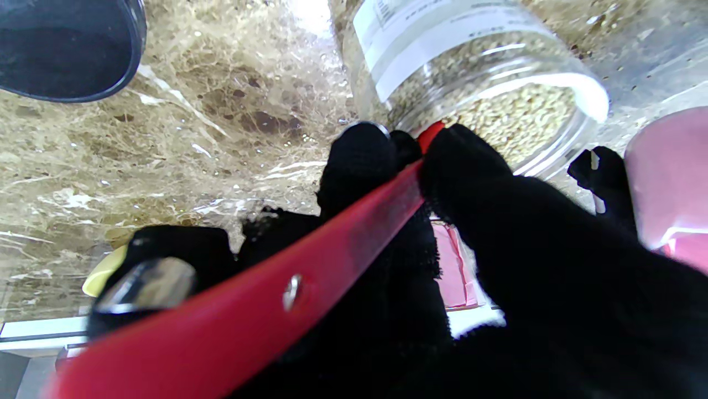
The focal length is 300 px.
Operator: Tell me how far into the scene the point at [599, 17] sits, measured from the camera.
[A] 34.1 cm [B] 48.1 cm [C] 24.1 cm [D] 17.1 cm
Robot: [D] 17.1 cm
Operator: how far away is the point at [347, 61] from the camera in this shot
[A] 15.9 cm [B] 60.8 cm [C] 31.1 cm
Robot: [A] 15.9 cm
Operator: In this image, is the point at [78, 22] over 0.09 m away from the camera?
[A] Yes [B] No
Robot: [A] Yes
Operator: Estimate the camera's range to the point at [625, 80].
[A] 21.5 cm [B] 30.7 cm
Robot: [A] 21.5 cm
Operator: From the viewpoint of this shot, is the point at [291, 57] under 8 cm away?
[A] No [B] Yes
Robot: [A] No
